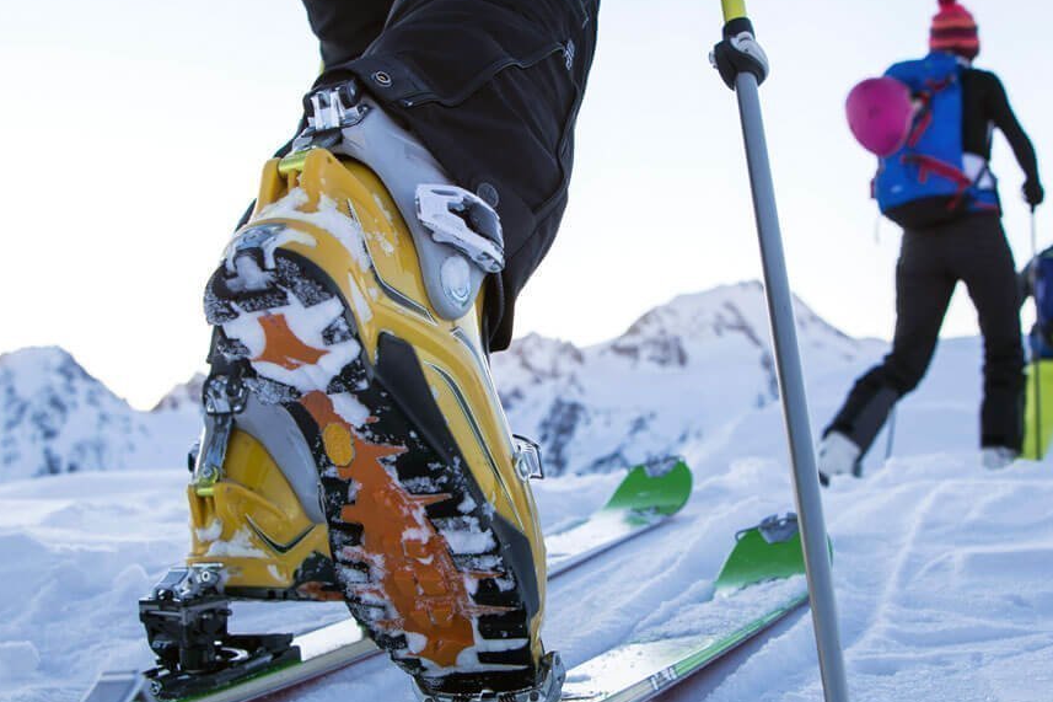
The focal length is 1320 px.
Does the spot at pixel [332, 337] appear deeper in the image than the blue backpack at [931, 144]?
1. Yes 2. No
2
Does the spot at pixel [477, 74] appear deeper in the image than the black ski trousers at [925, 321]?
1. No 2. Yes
1
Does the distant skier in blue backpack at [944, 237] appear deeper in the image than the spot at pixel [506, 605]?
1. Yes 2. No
1
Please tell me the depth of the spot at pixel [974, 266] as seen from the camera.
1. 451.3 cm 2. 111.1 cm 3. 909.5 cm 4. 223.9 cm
1
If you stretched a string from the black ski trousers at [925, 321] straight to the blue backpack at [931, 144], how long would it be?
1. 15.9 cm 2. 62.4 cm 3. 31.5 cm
2
